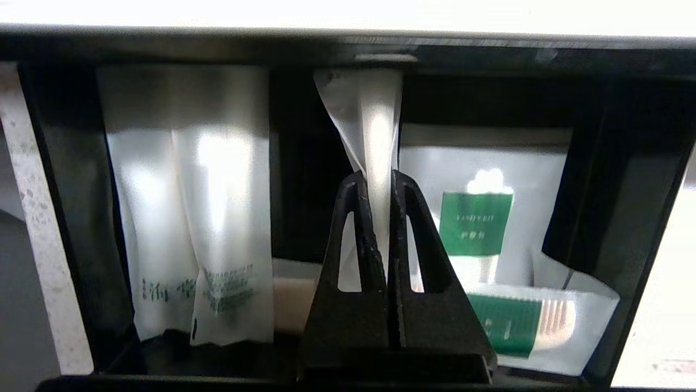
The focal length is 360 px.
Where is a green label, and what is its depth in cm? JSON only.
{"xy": [474, 214], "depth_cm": 14.4}
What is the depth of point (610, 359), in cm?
13.1
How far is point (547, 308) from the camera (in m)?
0.134
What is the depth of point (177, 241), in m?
0.145
